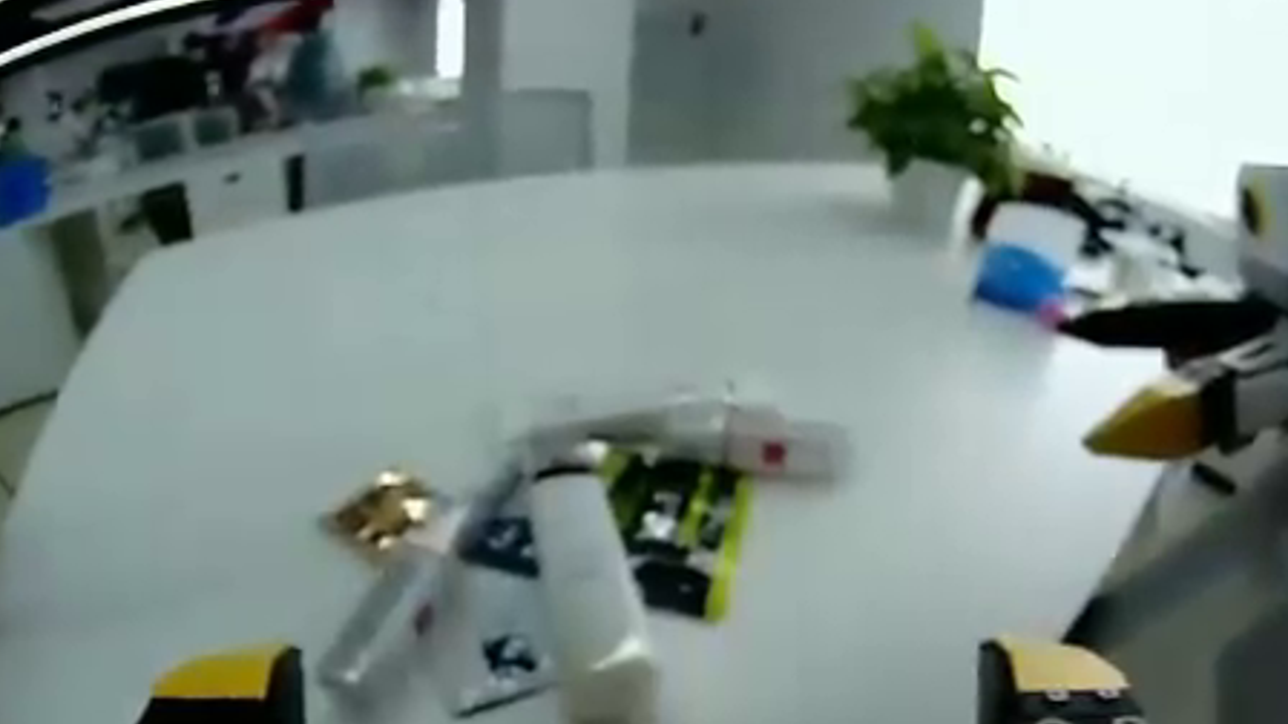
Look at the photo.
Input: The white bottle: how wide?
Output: about 3.8 cm
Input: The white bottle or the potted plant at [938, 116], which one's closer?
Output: the white bottle
